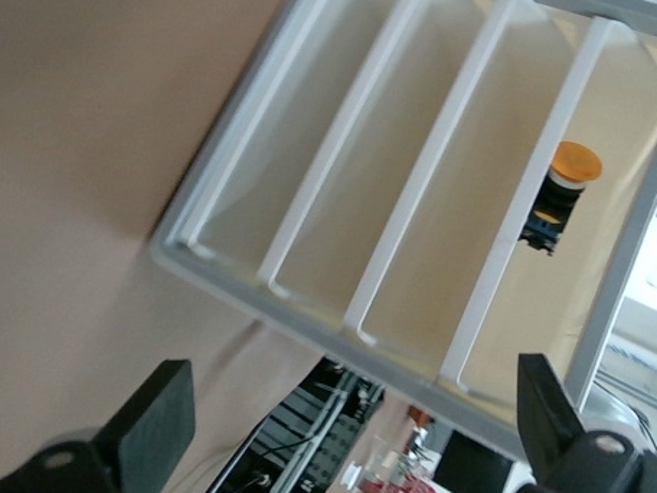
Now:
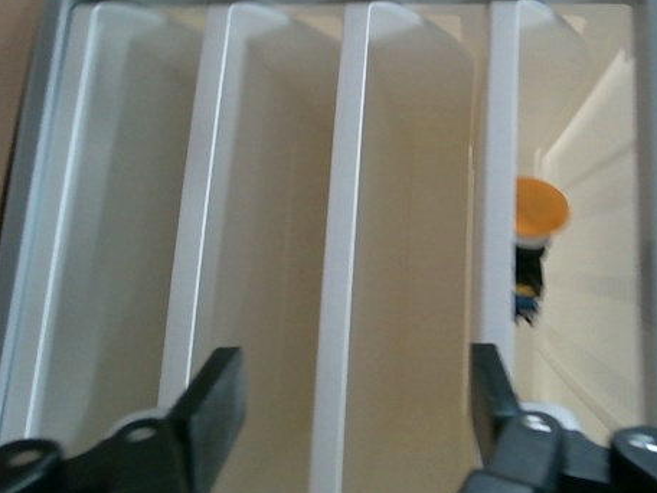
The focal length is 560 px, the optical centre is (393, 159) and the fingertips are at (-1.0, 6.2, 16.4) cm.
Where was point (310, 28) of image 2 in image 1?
[473, 3]
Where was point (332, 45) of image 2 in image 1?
[481, 19]
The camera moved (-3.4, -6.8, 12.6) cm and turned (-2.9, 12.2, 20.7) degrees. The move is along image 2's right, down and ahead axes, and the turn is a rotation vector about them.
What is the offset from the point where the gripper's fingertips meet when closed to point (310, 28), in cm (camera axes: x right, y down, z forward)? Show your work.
In image 1: (473, 3)
Lens distortion: small
Without the rotation = (473, 3) rotated by (2.9, -12.2, -20.7) degrees = (289, -25)
Parallax in y = -25 - 28 = -53 px
Pixels from centre = -25 - 159 = -184 px
Depth = (focal length * move down - pixels from centre * move ahead) / parallax = (560 * (-6.8) - (-184) * 12.6) / (-53) = (-3808 - (-2318.4)) / (-53) = -1489.6 / (-53) = 28.1 cm
Right of the camera = (x - centre x) * depth / focal length = (310 - 393) * 28.1 / 560 = -4.2 cm
Down from the camera = (y - centre y) * depth / focal length = (28 - 159) * 28.1 / 560 = -6.6 cm
Offset = (right, down, depth) - fingertips = (-4.2, -6.6, 28.1) - (-1.0, 6.2, 16.4) = (-3.2, -12.8, 11.7) cm
Between the fingers? no
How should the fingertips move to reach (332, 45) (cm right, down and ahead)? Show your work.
In image 1: (481, 19)
Lens distortion: small
Without the rotation = (481, 19) rotated by (2.9, -12.2, -20.7) degrees = (303, -12)
Parallax in y = -12 - 45 = -57 px
Pixels from centre = -12 - 159 = -171 px
Depth = (focal length * move down - pixels from centre * move ahead) / parallax = (560 * (-6.8) - (-171) * 12.6) / (-57) = (-3808 - (-2154.6)) / (-57) = -1653.4 / (-57) = 29.0 cm
Right of the camera = (x - centre x) * depth / focal length = (332 - 393) * 29.0 / 560 = -3.2 cm
Down from the camera = (y - centre y) * depth / focal length = (45 - 159) * 29.0 / 560 = -5.9 cm
Offset = (right, down, depth) - fingertips = (-3.2, -5.9, 29.0) - (-1.0, 6.2, 16.4) = (-2.2, -12.1, 12.6) cm
Between the fingers? no
